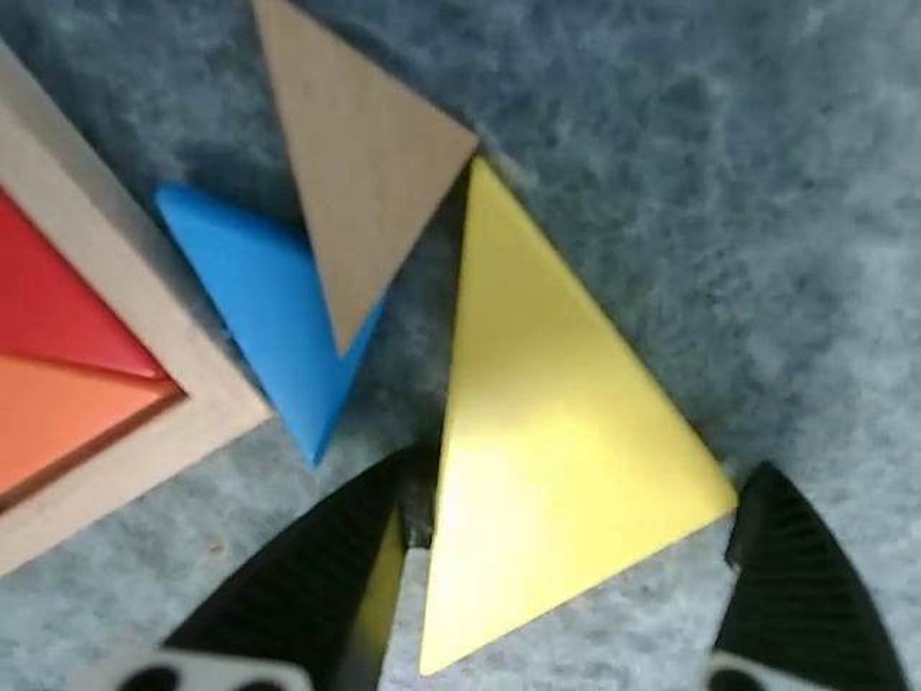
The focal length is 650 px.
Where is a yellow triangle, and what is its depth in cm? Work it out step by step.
Position in the image: (547, 461)
Edges: (445, 416), (704, 443)
Apparent size = sqrt((704 - 445)^2 + (443 - 416)^2) = 260 px
True size: about 4.2 cm
Depth = focal length * true size / apparent size = 650 * 4.2 / 260 = 10.5 cm
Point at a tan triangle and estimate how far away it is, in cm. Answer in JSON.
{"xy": [360, 160], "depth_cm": 8.4}
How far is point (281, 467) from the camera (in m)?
0.118
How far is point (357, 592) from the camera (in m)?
0.087
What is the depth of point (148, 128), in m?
0.094
